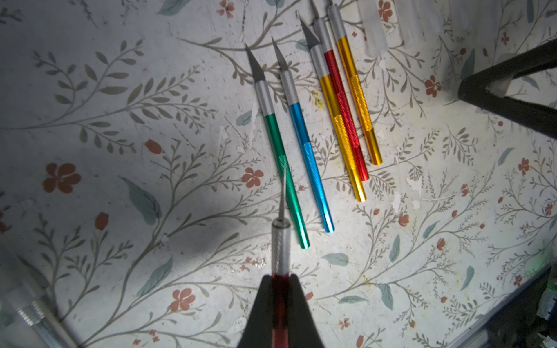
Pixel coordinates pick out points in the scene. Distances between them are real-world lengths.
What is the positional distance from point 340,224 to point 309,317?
0.098 m

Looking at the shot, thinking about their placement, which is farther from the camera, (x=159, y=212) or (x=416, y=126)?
(x=416, y=126)

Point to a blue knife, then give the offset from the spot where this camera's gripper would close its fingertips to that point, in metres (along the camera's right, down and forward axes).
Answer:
(310, 163), offset (0.023, -0.057, 0.045)

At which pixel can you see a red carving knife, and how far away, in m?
[280,244], 0.078 m

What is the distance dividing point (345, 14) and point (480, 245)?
258mm

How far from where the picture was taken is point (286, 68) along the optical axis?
0.132 m

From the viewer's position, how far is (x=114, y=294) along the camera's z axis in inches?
4.57

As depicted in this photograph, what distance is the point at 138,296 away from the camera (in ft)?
0.393

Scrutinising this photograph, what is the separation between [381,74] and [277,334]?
0.179 meters

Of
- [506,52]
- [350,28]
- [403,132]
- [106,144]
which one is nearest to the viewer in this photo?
[106,144]

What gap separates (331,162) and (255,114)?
0.067 meters

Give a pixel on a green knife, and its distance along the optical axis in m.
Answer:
[283, 163], 0.134 m

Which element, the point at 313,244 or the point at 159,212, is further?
the point at 313,244

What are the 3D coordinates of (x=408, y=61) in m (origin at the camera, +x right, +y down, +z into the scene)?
(0.111, -0.090, 0.166)

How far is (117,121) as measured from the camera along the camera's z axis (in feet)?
0.362

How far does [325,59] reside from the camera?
140mm

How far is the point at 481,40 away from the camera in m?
0.189

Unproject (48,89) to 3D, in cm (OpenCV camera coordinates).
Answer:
(-11.9, -4.1, 10.1)

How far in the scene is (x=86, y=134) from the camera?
4.21 inches

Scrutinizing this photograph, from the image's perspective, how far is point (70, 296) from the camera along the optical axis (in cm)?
11.0
